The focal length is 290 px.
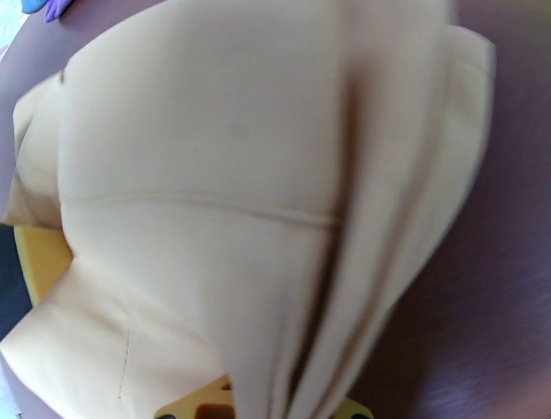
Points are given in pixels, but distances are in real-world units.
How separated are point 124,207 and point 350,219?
9.1cm

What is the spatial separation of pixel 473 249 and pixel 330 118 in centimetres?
6.0

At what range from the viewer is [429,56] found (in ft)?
0.23

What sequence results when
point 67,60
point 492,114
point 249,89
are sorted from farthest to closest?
point 67,60, point 249,89, point 492,114

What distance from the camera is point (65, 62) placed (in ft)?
0.48

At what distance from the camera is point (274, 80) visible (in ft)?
0.29

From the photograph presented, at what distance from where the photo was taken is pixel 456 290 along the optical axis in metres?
0.07

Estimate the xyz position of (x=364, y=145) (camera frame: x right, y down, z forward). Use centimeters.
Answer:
(2.8, -2.5, 8.0)

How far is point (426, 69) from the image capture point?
71 mm

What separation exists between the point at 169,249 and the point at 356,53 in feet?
0.32

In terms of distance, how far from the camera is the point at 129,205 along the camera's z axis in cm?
11.1

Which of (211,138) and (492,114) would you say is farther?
(211,138)

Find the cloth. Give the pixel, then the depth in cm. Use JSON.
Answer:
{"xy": [206, 171], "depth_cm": 9.8}

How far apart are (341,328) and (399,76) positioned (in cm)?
8.1

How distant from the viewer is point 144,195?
0.355ft

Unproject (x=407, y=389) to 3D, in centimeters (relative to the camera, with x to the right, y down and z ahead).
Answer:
(4.7, 5.5, 7.9)

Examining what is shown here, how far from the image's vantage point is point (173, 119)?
0.10 m

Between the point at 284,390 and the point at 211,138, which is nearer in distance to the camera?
the point at 284,390
